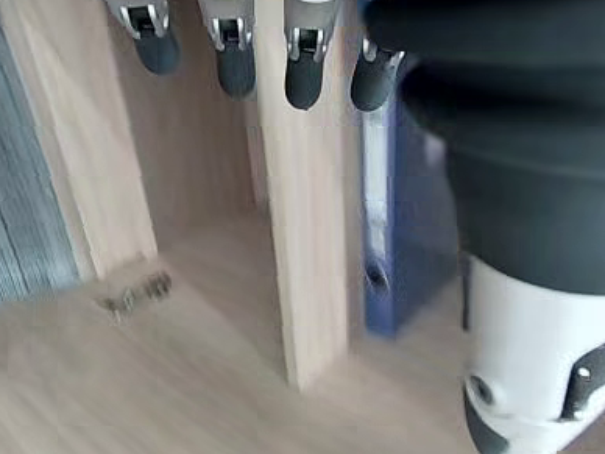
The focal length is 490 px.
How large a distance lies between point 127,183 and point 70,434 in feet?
1.098

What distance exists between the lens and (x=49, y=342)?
610 millimetres

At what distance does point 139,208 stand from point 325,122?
0.397m

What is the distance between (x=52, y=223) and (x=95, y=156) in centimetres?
12.3

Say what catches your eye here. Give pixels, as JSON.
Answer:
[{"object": "blue folder", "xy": [407, 216]}]

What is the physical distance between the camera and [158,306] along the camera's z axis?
639mm

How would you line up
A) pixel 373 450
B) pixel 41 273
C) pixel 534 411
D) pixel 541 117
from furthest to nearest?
pixel 41 273 → pixel 373 450 → pixel 534 411 → pixel 541 117

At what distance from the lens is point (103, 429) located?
18.93 inches

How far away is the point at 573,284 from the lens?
63 millimetres

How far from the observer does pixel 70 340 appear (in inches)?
23.76

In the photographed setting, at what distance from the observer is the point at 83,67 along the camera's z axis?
0.596 metres

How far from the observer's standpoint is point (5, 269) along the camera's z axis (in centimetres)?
63.6

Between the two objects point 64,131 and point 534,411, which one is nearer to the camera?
point 534,411

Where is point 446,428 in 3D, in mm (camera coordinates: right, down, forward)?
(129, 181, 449)

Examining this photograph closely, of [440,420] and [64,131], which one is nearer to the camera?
[440,420]

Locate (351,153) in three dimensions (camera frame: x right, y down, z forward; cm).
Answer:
(4.3, -6.5, 43.7)

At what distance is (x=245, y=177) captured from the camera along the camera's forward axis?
83.5 cm

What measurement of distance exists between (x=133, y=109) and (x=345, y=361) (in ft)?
1.413
